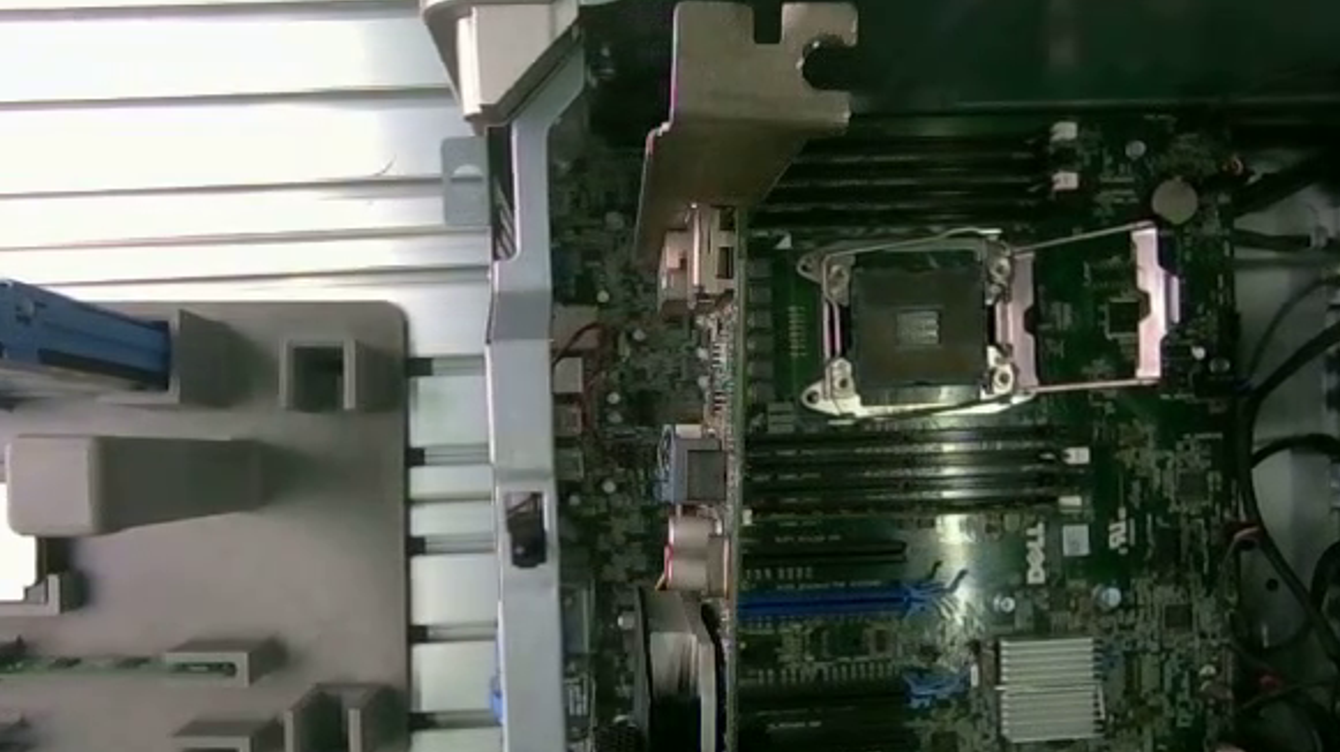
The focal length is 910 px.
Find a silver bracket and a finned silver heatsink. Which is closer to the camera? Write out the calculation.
Silver bracket: at (746, 109), depth ≈ 11.3 cm
Finned silver heatsink: at (1048, 674), depth ≈ 39.3 cm
Comparison: 11.3 < 39.3
Closer: silver bracket
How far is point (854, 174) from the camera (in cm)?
38.6
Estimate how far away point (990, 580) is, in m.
0.396
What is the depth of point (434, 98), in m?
0.401
